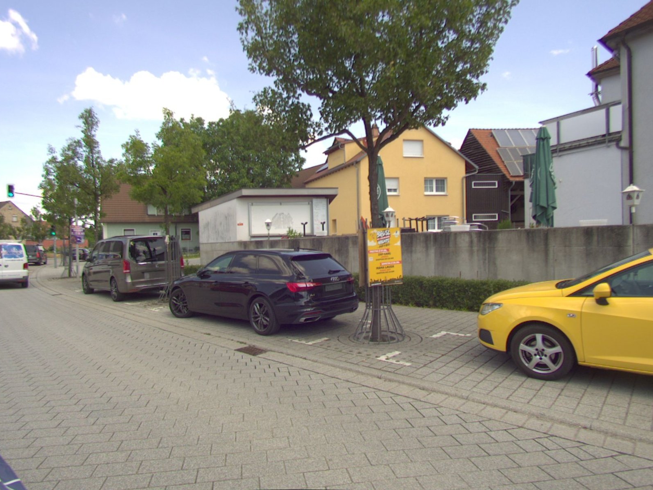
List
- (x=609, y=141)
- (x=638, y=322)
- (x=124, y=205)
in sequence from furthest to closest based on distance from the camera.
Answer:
1. (x=124, y=205)
2. (x=609, y=141)
3. (x=638, y=322)

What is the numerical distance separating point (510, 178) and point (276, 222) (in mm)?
23013

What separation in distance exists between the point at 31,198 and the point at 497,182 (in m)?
36.2

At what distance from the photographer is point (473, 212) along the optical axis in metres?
32.0

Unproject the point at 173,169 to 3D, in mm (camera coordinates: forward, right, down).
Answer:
(10317, -3960, -1894)

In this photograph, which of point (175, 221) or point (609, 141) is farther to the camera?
point (175, 221)

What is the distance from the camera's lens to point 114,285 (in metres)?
11.7

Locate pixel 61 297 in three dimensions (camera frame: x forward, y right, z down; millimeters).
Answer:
(13897, -9382, 1821)

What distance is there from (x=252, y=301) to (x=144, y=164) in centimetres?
572

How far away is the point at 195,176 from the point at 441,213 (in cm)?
2348

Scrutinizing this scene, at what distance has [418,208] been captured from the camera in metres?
30.7

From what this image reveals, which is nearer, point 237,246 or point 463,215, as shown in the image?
point 237,246

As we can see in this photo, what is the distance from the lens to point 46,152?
48.0 ft

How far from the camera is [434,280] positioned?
9.20 metres

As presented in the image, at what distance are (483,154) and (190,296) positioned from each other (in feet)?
103

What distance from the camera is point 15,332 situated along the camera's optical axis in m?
7.58

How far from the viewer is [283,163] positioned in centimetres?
4316

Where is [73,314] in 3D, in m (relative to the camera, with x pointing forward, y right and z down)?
(10.00, -6.44, 1.71)

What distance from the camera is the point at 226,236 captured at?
15978mm

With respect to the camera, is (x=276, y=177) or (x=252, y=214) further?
(x=276, y=177)

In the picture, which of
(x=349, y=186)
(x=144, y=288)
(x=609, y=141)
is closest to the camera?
(x=144, y=288)

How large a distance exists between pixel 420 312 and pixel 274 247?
6421mm

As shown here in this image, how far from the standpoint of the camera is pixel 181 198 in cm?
1070
